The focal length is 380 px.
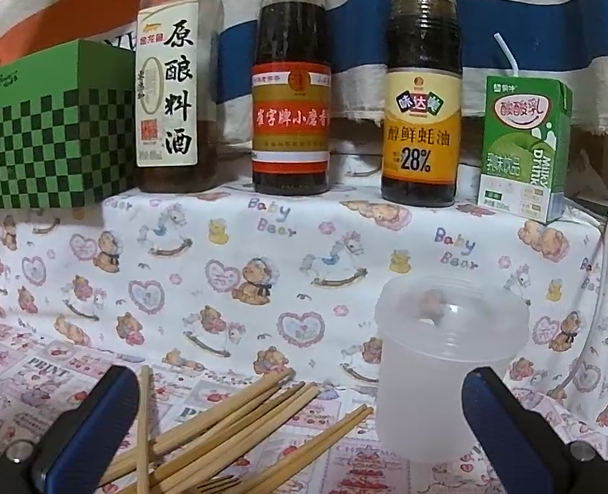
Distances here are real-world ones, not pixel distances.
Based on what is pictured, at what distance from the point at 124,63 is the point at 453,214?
0.29 m

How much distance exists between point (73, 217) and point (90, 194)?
4.0 centimetres

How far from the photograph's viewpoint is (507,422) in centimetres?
7.4

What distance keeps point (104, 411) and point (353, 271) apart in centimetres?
21.2

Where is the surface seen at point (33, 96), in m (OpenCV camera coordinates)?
(-0.215, -0.122, 0.231)

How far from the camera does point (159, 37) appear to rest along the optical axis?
0.851 feet

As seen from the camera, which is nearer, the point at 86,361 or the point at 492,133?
the point at 492,133

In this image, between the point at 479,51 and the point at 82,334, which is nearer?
the point at 479,51

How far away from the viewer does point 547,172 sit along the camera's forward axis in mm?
229

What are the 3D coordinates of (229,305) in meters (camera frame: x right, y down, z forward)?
(-0.058, 0.045, 0.288)

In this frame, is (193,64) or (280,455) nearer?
(280,455)

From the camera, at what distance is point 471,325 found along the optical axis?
0.770ft

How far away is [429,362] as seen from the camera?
7.17 inches

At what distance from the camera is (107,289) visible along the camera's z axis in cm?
30.1

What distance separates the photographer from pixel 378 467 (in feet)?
0.68

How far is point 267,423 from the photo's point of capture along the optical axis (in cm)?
24.2

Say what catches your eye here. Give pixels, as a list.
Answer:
- clear plastic cup (448,368)

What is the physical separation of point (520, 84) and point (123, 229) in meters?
0.33
